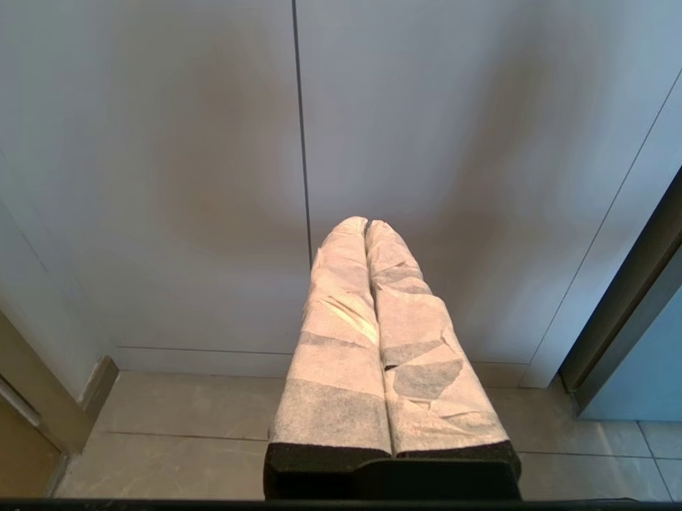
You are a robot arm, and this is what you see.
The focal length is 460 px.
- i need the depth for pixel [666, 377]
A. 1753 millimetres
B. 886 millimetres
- B. 886 millimetres
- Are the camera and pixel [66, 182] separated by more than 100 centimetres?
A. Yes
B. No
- B. No
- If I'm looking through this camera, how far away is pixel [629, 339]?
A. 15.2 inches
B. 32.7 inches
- B. 32.7 inches
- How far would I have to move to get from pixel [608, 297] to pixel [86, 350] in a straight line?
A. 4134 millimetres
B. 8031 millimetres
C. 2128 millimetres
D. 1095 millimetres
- D. 1095 millimetres
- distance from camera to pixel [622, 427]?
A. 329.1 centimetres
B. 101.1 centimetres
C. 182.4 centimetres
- B. 101.1 centimetres
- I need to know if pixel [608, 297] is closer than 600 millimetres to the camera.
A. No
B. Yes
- A. No
